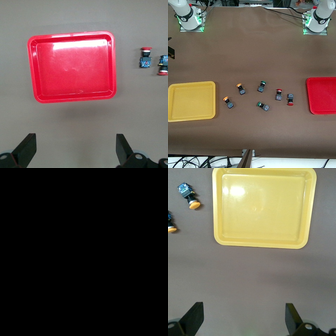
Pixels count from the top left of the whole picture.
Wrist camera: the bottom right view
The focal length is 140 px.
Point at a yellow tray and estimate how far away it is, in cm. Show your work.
Location: (264, 242)
Opposite edges: (213, 208), (312, 208)
Size in the image = 312 - 213 = 99 px
Real size ~ 34.2 cm
Depth = focal length * real size / size in the image = 140 * 34.2 / 99 = 48.4 cm
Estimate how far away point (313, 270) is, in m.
0.546
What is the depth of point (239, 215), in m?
0.509
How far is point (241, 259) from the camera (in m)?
0.546
